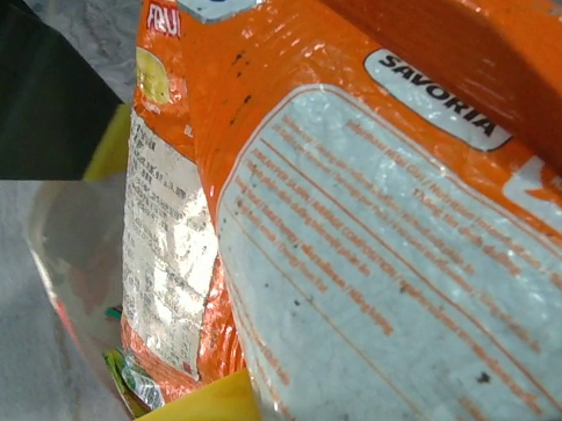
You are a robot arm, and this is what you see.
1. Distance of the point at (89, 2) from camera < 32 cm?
no
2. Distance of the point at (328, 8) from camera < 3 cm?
no
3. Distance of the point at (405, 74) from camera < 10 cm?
yes
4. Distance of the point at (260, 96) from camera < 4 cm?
no
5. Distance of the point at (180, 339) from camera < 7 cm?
no
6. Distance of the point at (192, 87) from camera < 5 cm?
no
